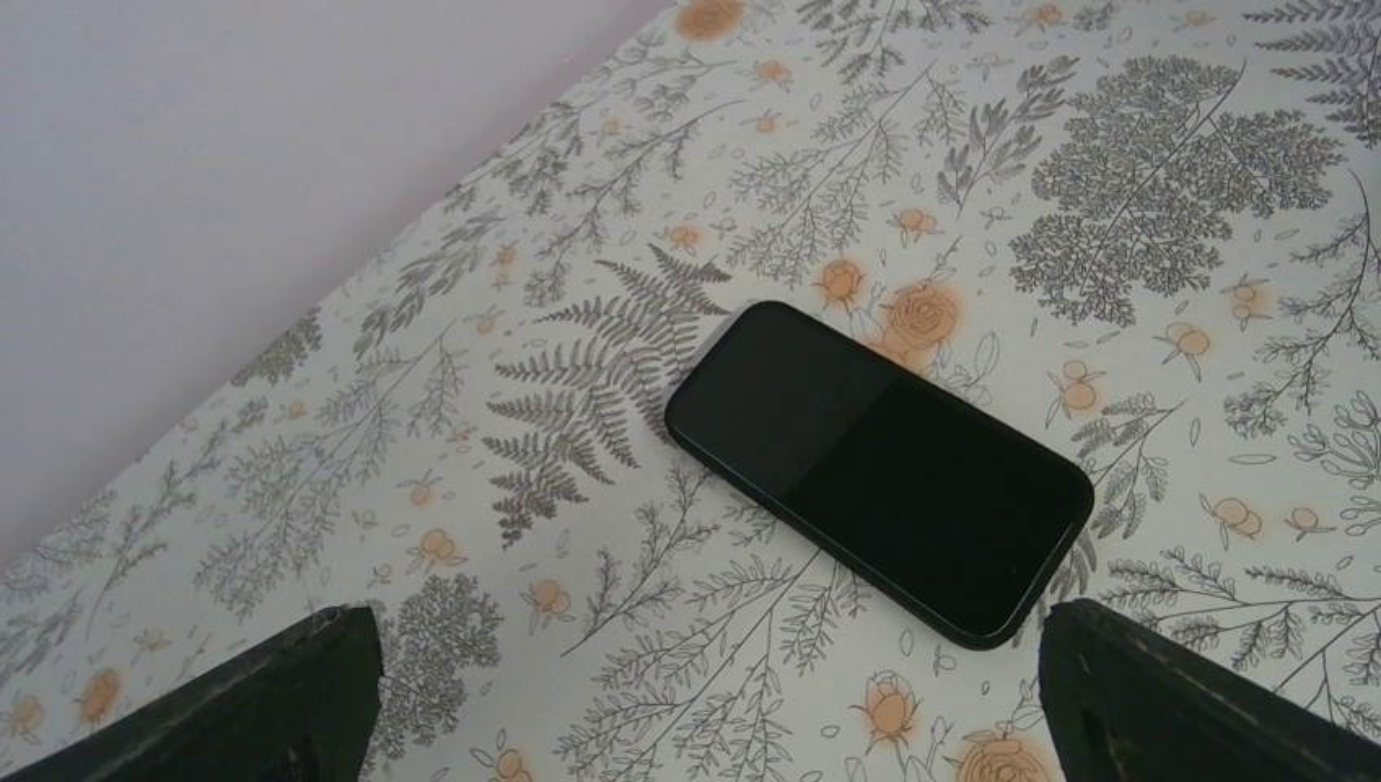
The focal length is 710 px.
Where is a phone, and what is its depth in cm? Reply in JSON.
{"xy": [937, 500], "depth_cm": 25.1}
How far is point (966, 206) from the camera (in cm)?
31.6
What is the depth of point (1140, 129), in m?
0.313
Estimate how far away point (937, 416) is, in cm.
26.5
